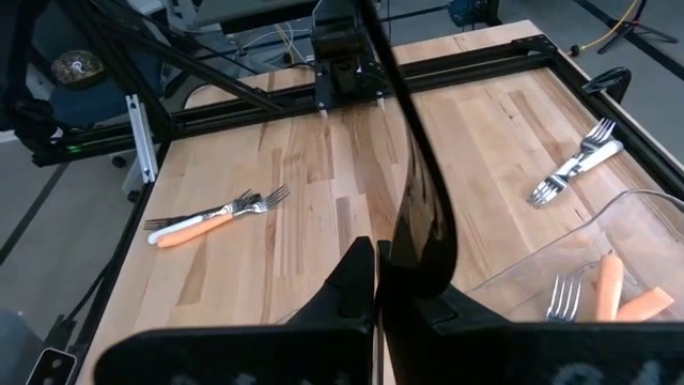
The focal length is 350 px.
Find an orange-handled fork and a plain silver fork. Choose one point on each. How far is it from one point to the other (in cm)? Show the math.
Orange-handled fork: at (179, 236), depth ≈ 49.8 cm
Plain silver fork: at (561, 311), depth ≈ 34.8 cm
Offset in the image plane ≈ 46.5 cm
Depth offset = 49.8 - 34.8 = 15.0 cm
Total distance = √(offset in the image plane² + depth offset²) = √(46.5² + 15.0²) = 48.9 cm
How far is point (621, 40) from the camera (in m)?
2.07
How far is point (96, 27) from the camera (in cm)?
50.5
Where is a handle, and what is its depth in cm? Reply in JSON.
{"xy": [613, 145], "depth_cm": 46.7}
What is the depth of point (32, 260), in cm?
167.7
